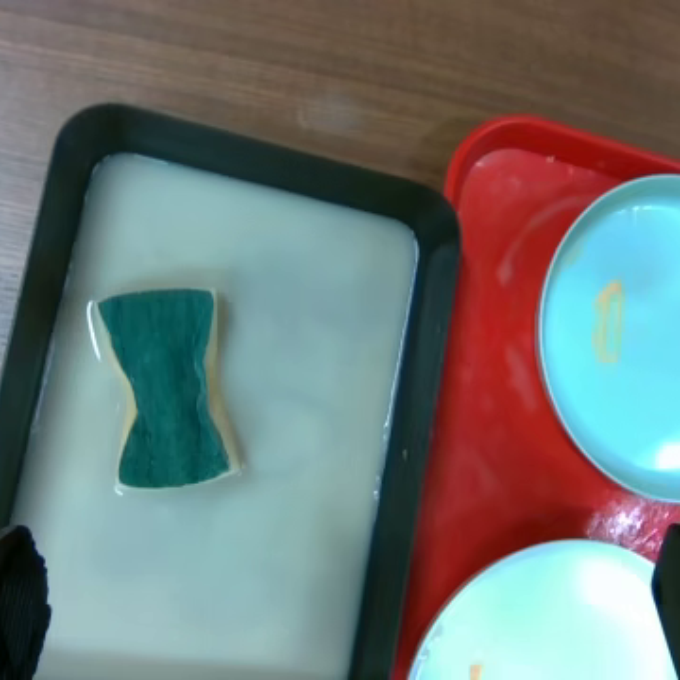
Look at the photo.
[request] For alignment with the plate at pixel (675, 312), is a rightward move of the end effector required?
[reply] Yes.
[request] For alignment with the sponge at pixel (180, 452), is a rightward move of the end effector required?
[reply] No.
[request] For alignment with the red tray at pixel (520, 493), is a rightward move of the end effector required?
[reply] Yes.
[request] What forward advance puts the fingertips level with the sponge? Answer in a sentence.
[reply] The gripper's remaining advance to be level with the sponge is 149 mm.
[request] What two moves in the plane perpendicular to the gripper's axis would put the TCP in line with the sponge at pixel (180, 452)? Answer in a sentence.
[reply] To center the sponge at pixel (180, 452) on the tool axis, the gripper moves 74 mm left and 90 mm down.
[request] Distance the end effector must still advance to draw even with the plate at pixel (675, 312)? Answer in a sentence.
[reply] Looking down the gripper's axis, the fingertips are behind the plate at pixel (675, 312) by 264 mm.
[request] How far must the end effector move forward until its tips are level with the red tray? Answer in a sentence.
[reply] Counting only the direction the gripper points, the red tray is ahead of the jaw tips by 195 mm.
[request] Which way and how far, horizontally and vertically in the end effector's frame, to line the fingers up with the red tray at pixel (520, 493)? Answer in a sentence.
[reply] To line the gripper up with the red tray at pixel (520, 493) in its own frame, it should move 94 mm right and 151 mm down.
